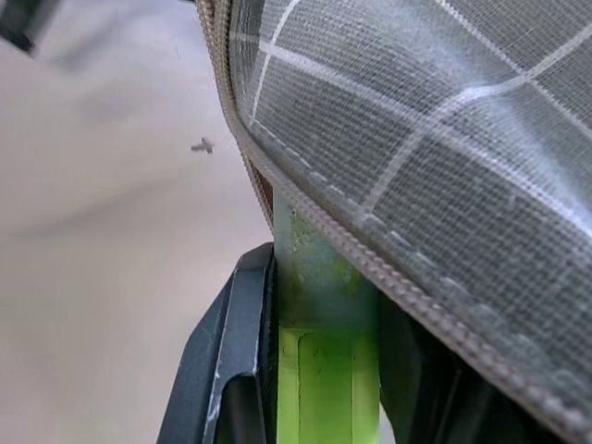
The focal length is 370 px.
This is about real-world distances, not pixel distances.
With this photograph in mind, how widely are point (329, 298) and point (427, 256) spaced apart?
29mm

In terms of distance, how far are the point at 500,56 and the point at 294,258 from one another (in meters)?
0.055

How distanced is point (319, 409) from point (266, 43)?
7.6 centimetres

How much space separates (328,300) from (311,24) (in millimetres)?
53

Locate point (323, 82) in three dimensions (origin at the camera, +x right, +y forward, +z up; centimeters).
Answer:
(0.5, 6.1, 2.3)

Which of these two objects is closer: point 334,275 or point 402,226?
point 402,226

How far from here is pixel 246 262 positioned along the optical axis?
79mm

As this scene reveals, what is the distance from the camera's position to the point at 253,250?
0.084m

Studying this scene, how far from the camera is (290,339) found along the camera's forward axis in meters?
0.080

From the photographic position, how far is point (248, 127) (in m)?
0.068

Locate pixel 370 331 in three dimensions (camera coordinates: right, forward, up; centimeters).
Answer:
(1.7, 7.9, -2.4)

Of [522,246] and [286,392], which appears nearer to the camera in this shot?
[522,246]

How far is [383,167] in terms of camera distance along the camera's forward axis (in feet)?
0.186

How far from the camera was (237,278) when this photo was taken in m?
0.074

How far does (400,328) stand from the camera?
6.9cm

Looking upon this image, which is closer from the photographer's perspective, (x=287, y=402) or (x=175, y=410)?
(x=175, y=410)

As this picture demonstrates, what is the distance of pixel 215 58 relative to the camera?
7.2cm

